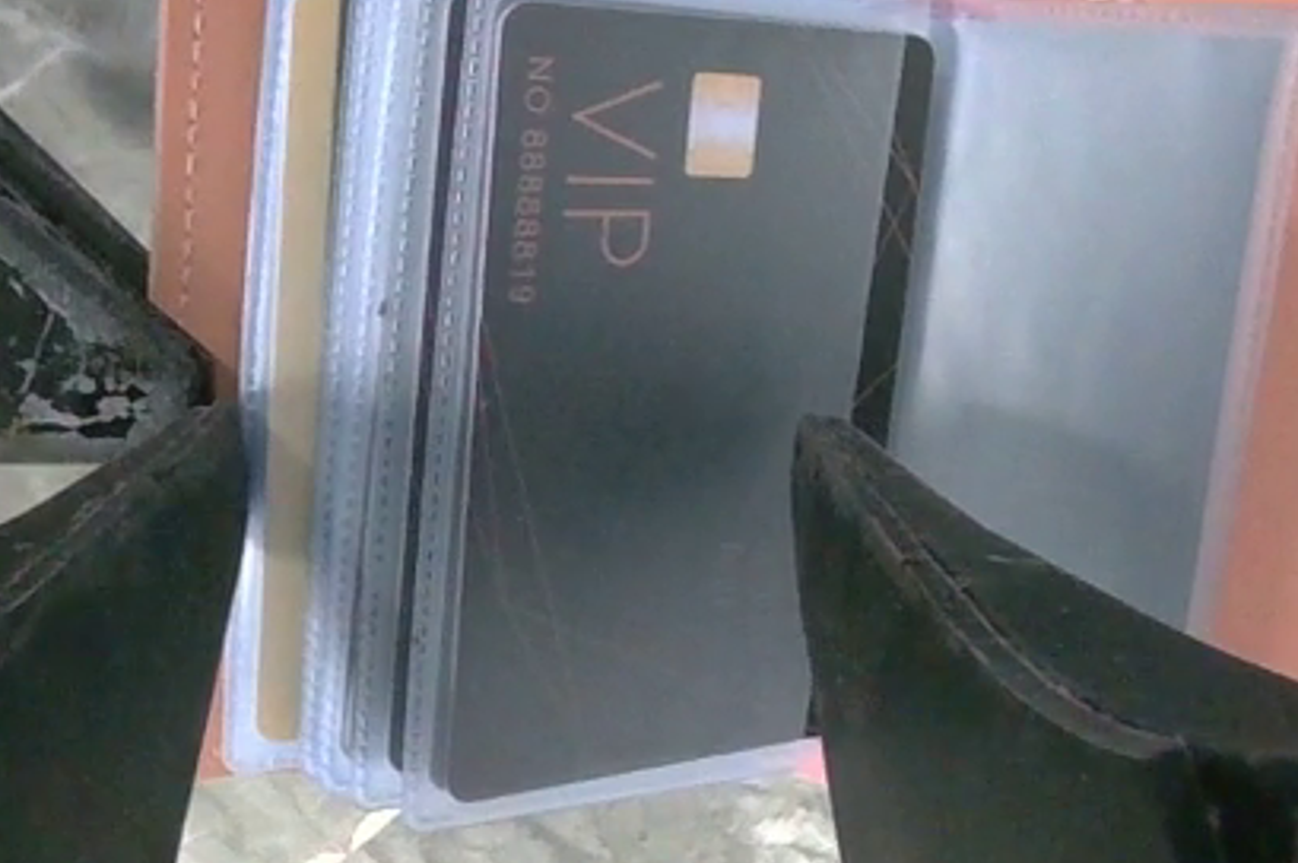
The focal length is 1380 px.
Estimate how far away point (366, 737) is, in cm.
14.9
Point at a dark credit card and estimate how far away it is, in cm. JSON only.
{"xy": [706, 163], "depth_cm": 14.4}
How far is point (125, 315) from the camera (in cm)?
14.0
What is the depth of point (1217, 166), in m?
0.15
